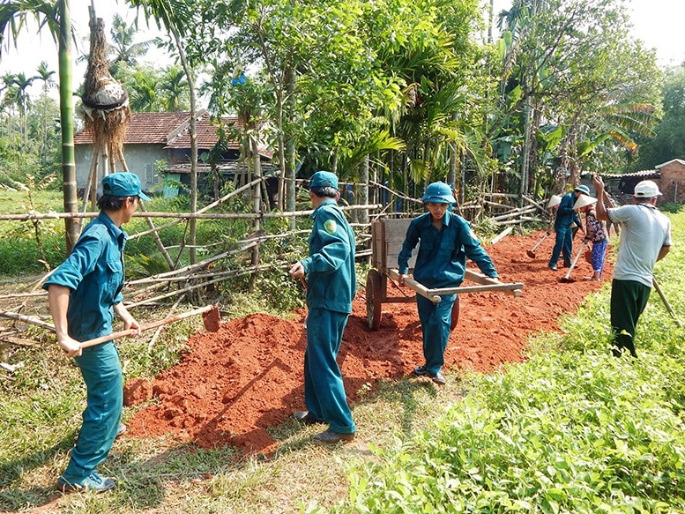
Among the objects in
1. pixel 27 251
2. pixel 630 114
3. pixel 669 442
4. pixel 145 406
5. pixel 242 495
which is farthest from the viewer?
pixel 630 114

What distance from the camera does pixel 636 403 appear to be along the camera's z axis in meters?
3.35

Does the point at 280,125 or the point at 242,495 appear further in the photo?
the point at 280,125

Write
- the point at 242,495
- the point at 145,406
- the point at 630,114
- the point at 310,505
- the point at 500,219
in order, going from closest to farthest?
the point at 310,505
the point at 242,495
the point at 145,406
the point at 500,219
the point at 630,114

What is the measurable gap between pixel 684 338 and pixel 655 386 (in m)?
1.87

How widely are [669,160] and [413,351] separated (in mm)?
38554

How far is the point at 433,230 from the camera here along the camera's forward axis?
4.87 meters

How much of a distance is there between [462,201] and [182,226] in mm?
7406

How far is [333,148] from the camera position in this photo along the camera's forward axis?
7562 mm

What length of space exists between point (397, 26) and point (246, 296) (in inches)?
150

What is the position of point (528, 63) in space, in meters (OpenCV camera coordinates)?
(5.80, -6.02, 16.88)

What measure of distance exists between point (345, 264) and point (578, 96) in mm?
15740

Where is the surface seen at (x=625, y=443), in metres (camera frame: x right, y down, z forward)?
(1.43, 0.95, 2.74)

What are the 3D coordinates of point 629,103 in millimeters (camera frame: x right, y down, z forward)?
(9900, -5285, 18649)

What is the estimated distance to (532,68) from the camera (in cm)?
1694

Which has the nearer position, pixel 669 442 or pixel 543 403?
pixel 669 442

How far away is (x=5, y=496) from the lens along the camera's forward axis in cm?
313

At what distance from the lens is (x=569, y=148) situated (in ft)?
64.1

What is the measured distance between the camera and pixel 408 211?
1228 cm

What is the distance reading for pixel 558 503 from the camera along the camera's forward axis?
7.74ft

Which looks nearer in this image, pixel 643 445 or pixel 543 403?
pixel 643 445

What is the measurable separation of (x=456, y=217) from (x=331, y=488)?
100 inches

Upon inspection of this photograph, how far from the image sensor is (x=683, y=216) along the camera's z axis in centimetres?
2010
